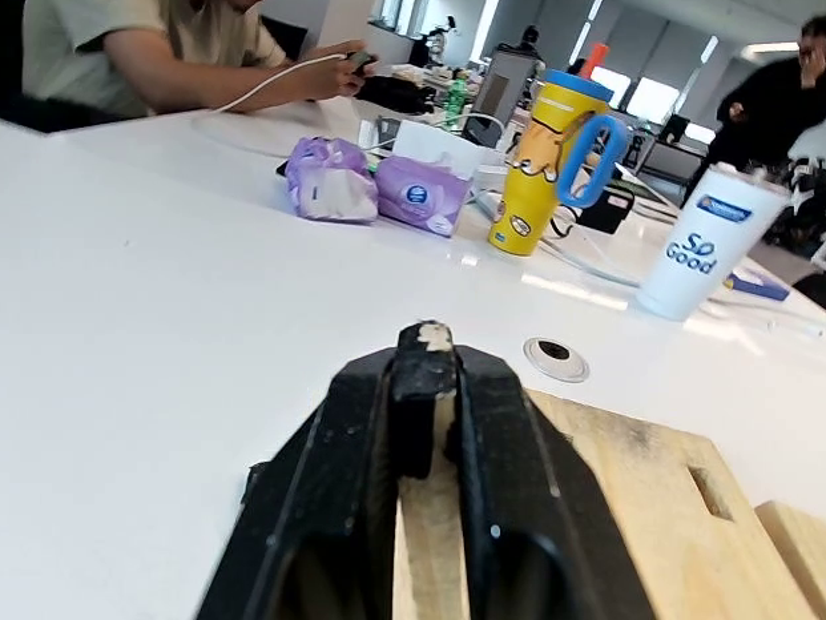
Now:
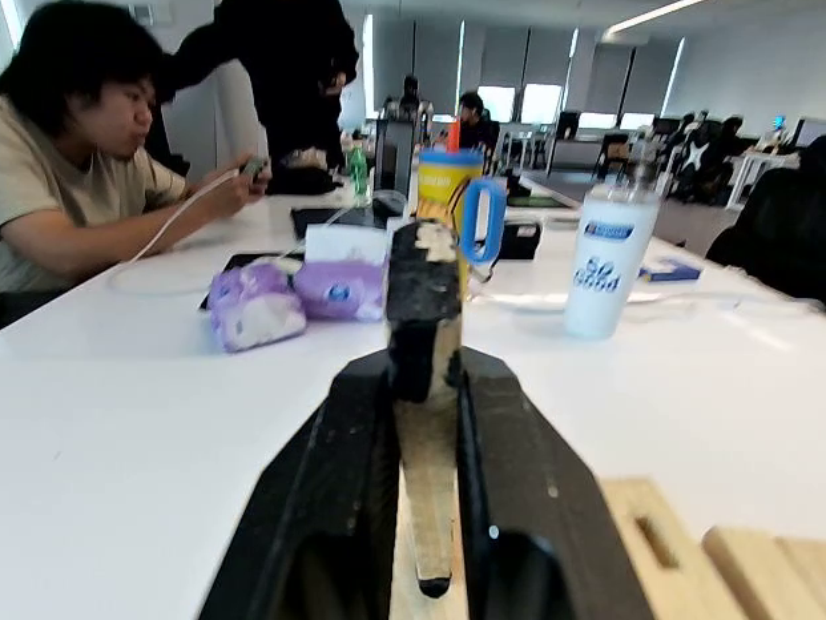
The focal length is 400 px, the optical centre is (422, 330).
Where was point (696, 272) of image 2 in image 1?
[784, 292]
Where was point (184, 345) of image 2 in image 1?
[257, 193]
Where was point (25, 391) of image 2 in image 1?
[102, 180]
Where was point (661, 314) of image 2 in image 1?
[738, 321]
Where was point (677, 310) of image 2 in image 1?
[754, 323]
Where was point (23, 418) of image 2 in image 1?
[96, 199]
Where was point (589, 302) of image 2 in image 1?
[674, 279]
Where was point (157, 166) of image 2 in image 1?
[263, 31]
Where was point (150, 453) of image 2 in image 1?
[213, 265]
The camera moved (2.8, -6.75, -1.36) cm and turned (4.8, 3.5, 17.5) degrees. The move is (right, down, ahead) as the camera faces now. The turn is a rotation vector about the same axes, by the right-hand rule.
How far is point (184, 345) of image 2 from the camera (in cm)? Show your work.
In image 1: (257, 193)
Lens distortion: small
With the camera's turn undone = (257, 193) rotated by (-4.8, -3.5, -17.5) degrees = (202, 285)
Shift in y = 285 − 345 = -60 px
Pixels from centre = 285 − 330 = -45 px
Depth = (focal length × move down − pixels from centre × move ahead) ÷ shift = (400 × (-6.75) − (-45) × (-1.36)) ÷ (-60) = (-2700 − 61.2) ÷ (-60) = -2761.2 ÷ (-60) = 46.0 cm
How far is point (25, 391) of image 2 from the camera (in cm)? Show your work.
In image 1: (102, 180)
Lens distortion: small
With the camera's turn undone = (102, 180) rotated by (-4.8, -3.5, -17.5) degrees = (39, 319)
Shift in y = 319 − 391 = -72 px
Pixels from centre = 319 − 330 = -11 px
Depth = (focal length × move down − pixels from centre × move ahead) ÷ shift = (400 × (-6.75) − (-11) × (-1.36)) ÷ (-72) = (-2700 − 14.96) ÷ (-72) = -2714.96 ÷ (-72) = 37.7 cm
